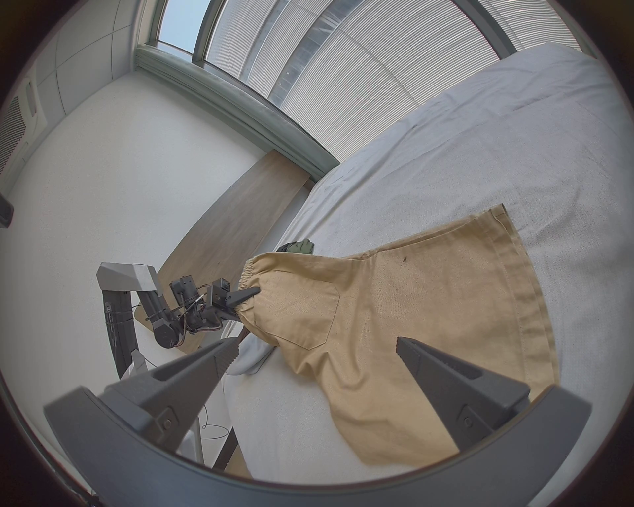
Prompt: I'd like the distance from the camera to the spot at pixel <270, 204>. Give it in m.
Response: 1.14 m

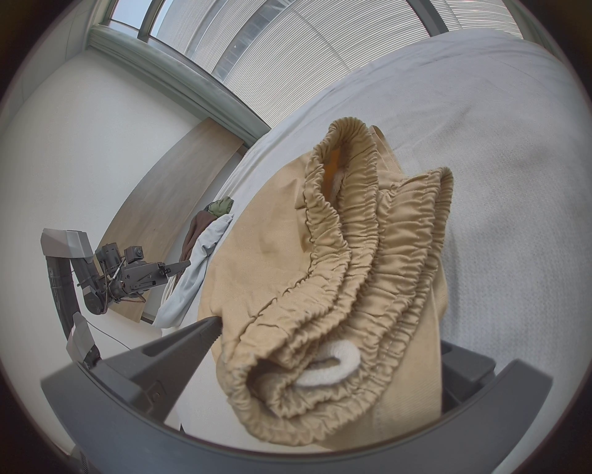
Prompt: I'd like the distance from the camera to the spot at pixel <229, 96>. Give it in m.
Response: 0.89 m

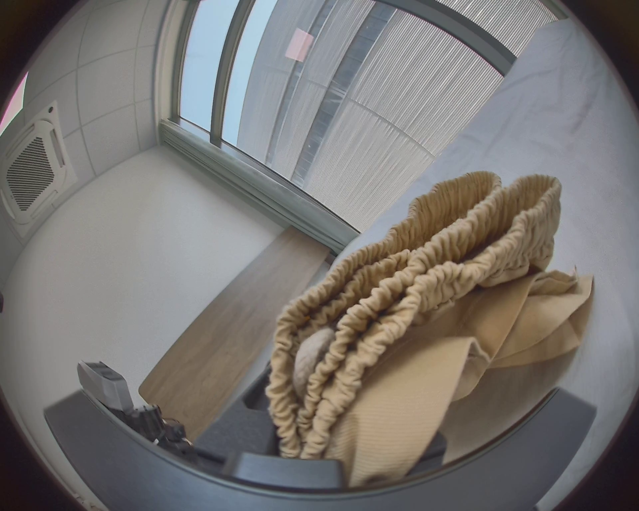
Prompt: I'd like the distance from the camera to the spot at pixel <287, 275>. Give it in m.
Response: 1.13 m

